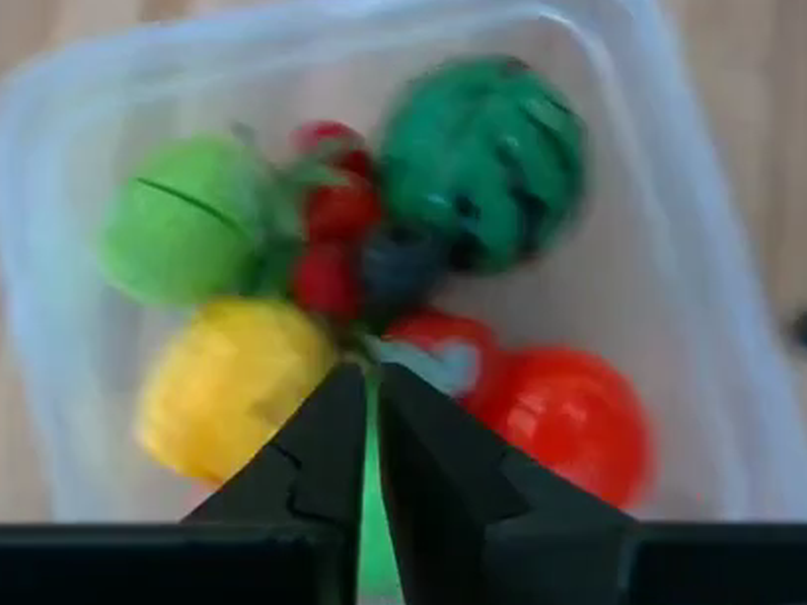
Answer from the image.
1. Test: the dark-green melon width greater than 8 centimetres?
[1] No
[2] Yes
[1] No
2. Please report the distance between the lens and the yellow lemon.
[1] 29.5 centimetres
[2] 16.4 centimetres
[2] 16.4 centimetres
3. The yellow lemon at pixel (223, 379) from the red tomato at pixel (577, 416), distance?
[1] 1.3 centimetres
[2] 4.8 centimetres
[3] 9.2 centimetres
[4] 2.5 centimetres
[3] 9.2 centimetres
